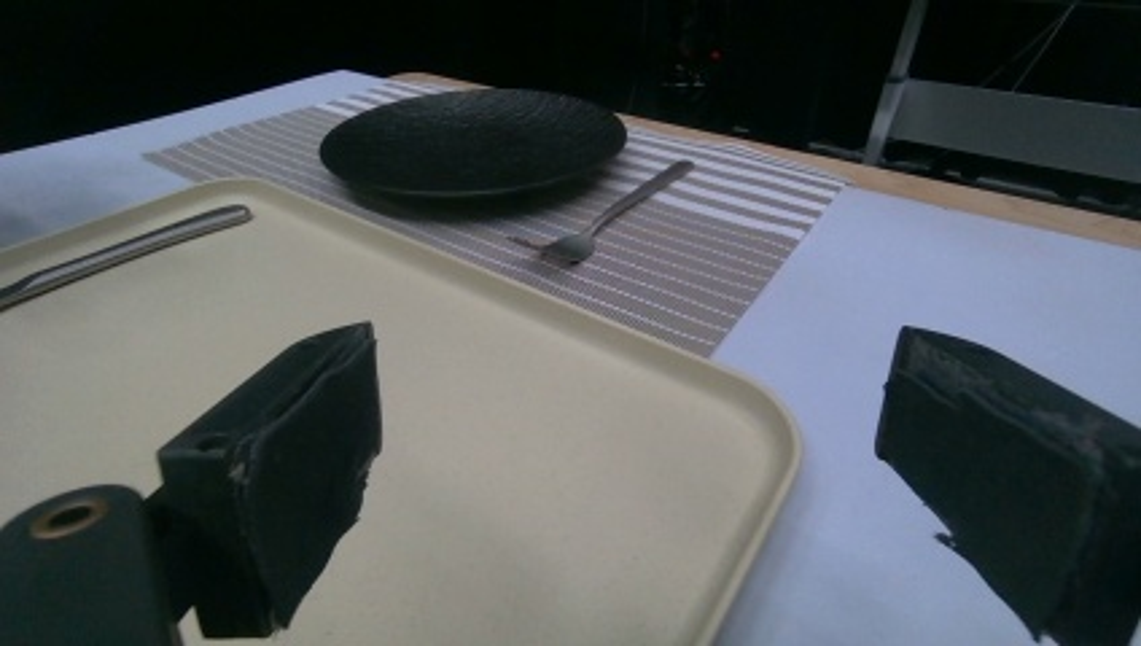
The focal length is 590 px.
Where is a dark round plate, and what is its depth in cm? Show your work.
Location: (472, 141)
Opposite edges: (324, 142), (625, 142)
Size in pixels = 625 − 324 = 301 px
Actual size ≈ 20.4 cm
Distance = focal length × actual size / size in pixels = 590 × 20.4 / 301 = 40.0 cm
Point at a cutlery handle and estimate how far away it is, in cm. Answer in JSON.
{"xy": [227, 216], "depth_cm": 33.9}
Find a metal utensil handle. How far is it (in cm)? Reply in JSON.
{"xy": [679, 168], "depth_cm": 40.2}
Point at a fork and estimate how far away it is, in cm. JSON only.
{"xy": [571, 248], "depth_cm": 31.7}
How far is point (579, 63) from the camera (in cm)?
148.8
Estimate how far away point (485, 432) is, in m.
0.213
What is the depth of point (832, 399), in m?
0.226
